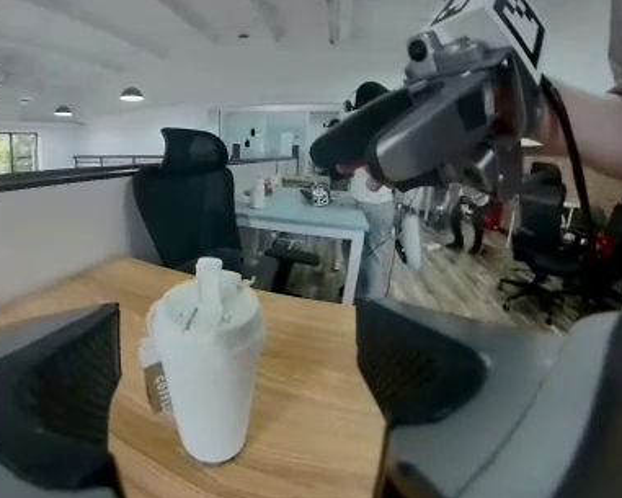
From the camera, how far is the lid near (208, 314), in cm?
16.5 cm
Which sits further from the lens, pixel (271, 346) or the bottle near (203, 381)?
pixel (271, 346)
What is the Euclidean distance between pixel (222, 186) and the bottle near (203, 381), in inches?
38.7 in
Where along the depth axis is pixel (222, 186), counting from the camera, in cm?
101.4 cm
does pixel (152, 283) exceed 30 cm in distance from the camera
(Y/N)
Y
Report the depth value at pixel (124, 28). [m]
2.667 m
